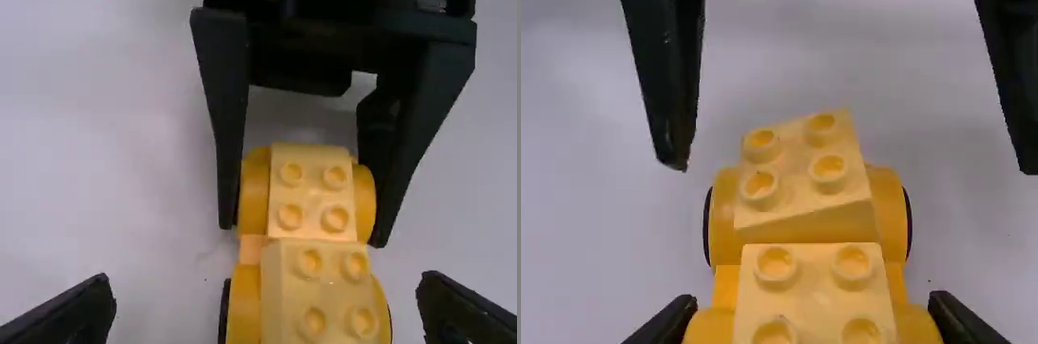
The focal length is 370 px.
**Please estimate how far the skewed block @ (803, 175) lies ahead of the gripper tips along its pointing axis. Use a full sentence.**
Ignoring sideways offset, the skewed block @ (803, 175) is ahead of the fingertips along the tool axis by 11 mm.

**For the skewed block @ (803, 175), what's the left/right correction for the gripper? Use a full sentence.**
In the left-right direction, the skewed block @ (803, 175) is displaced from the claw by 3 mm left.

